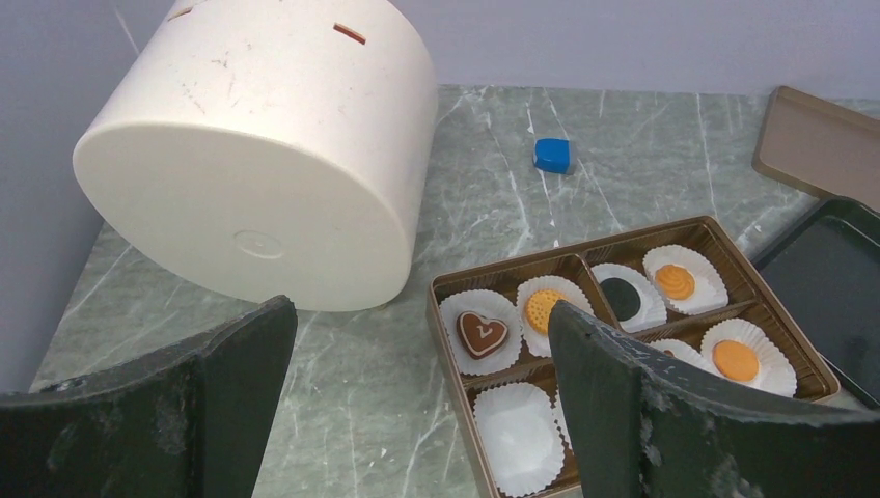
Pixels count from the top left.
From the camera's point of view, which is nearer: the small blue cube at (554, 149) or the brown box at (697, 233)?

the brown box

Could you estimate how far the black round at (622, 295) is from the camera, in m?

0.465 meters

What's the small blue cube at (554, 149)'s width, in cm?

4.8 centimeters

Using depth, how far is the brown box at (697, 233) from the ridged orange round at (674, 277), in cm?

5.5 centimeters

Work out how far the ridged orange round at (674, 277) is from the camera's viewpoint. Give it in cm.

47.9 centimeters

